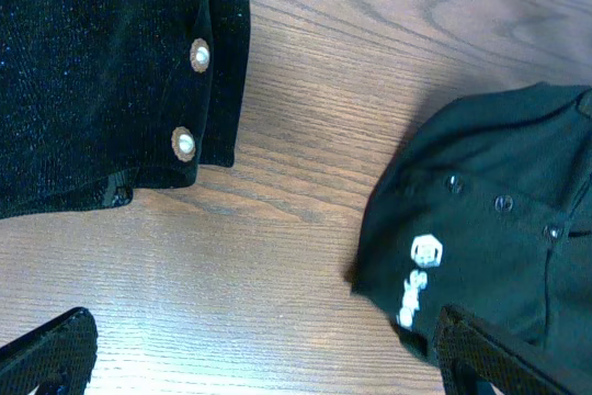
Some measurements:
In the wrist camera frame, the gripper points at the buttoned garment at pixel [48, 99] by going up.
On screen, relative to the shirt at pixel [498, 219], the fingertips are lower.
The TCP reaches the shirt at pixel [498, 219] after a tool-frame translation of 7.7 inches right, 2.8 inches down and 7.1 inches forward.
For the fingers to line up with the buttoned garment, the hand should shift 5.8 inches left.
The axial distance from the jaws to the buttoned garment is 7.2 inches.
